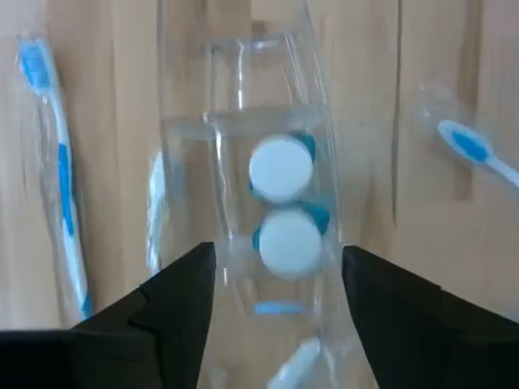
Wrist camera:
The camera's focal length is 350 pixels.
How far forward of the tool tip is the blue toothbrush at pixel (464, 139), along the tool axis (centimeters)? Number only.
10.2
Relative to my fingertips, how far to the side is the blue toothbrush at pixel (464, 139) (centimeters)? Number only. Use signs: + is right.
+11.4
Quick check: fingertips to the white cap at pixel (274, 177), along the approach axis, how far (centimeters)? Number only.
5.8
